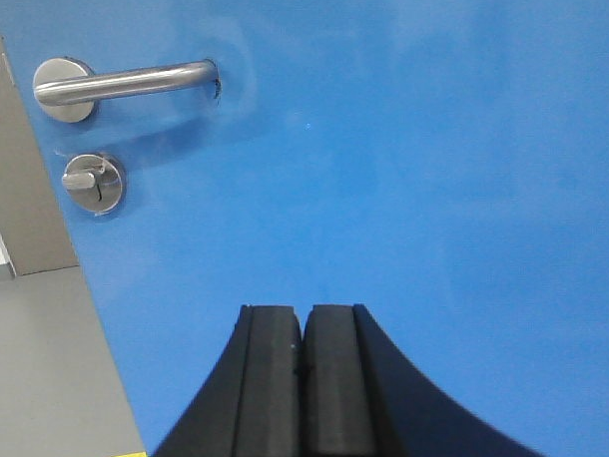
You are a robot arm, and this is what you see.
> How far does the surface at (350, 87) sit from the surface at (265, 283)?
(1) 0.696 m (2) 0.369 m (3) 0.196 m
3
> the depth at the surface at (350, 87)?
(1) 0.042 m (2) 0.190 m (3) 0.089 m (4) 0.403 m
4
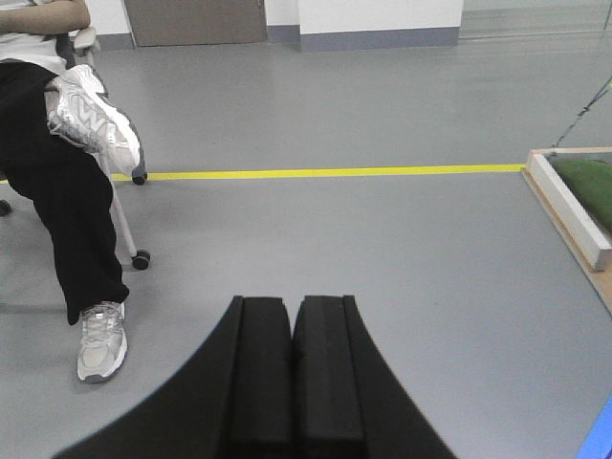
> How far does the surface at (585, 244) sit from the surface at (362, 22)?
(1) 1.215 m (2) 0.717 m (3) 2.058 m
3
> the depth at the surface at (317, 117)?
(1) 2.279 m (2) 3.997 m
1
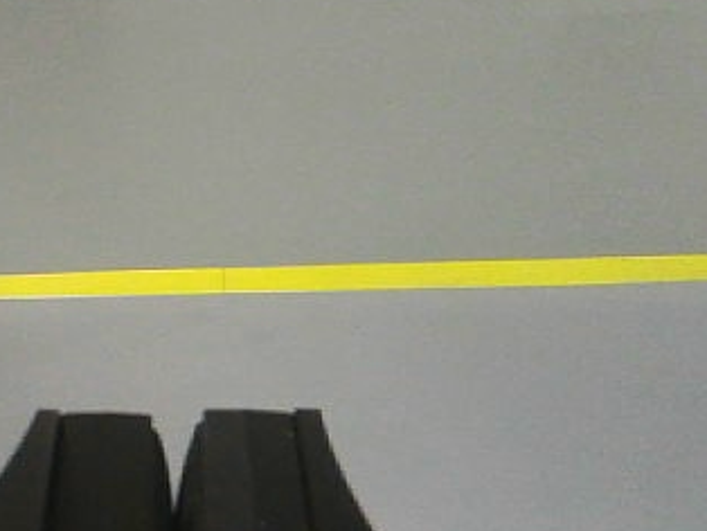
> How far does the surface at (701, 302) sit from the surface at (176, 187)?
(1) 1.618 m (2) 0.745 m
2
> the depth at the surface at (534, 469)?
(1) 1.297 m (2) 2.794 m
1
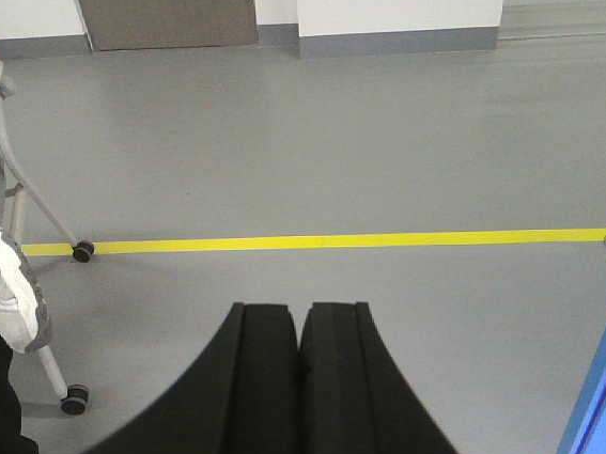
> How far does the surface at (169, 286) sit from the surface at (331, 395)?
(1) 2.339 m (2) 0.844 m (3) 3.894 m (4) 1.405 m
4
> the depth at the surface at (515, 288)?
(1) 0.756 m (2) 1.344 m
2
